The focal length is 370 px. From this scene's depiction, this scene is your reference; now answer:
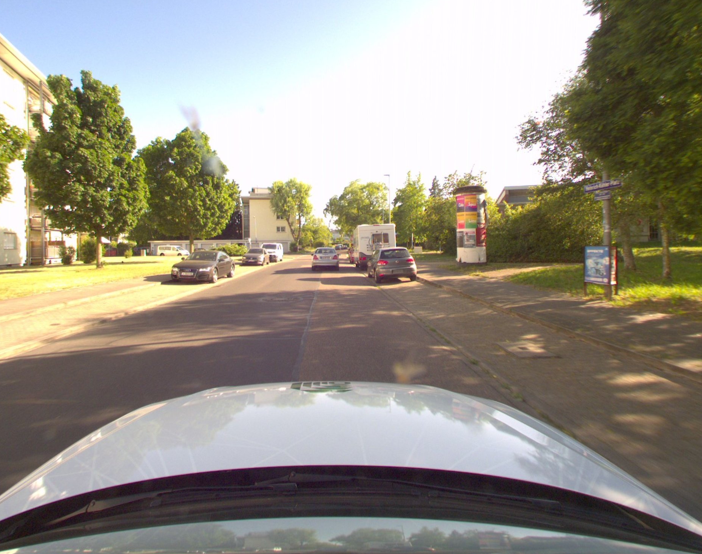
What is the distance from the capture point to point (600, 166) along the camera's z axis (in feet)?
23.9

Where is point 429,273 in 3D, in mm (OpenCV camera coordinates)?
(3547, -212, 17637)

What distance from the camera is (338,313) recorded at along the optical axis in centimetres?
851

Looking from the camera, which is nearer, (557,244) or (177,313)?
(177,313)

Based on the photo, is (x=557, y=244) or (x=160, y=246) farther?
(x=160, y=246)

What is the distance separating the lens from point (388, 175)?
125ft

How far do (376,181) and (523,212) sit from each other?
166 feet

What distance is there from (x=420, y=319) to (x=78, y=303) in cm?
923

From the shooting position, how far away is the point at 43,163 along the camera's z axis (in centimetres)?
1748

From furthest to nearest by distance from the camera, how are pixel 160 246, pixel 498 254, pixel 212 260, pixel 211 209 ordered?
pixel 160 246 → pixel 211 209 → pixel 498 254 → pixel 212 260

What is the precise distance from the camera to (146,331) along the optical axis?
668 cm

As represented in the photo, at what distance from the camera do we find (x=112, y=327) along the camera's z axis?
23.4 feet

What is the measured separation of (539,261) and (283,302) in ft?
52.4

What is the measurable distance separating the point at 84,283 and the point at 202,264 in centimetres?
443

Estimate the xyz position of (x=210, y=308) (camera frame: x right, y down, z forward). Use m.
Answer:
(-3.60, 0.80, 9.11)

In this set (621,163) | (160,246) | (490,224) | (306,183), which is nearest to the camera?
(621,163)

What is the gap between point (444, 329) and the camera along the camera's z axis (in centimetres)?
716

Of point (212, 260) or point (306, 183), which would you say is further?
point (306, 183)

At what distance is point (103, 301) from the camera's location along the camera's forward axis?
10157 mm

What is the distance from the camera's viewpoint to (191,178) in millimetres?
29437

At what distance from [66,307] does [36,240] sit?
114 ft

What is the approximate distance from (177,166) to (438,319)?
2676 cm

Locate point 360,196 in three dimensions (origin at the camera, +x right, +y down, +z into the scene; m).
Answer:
(1.47, -14.98, 67.80)
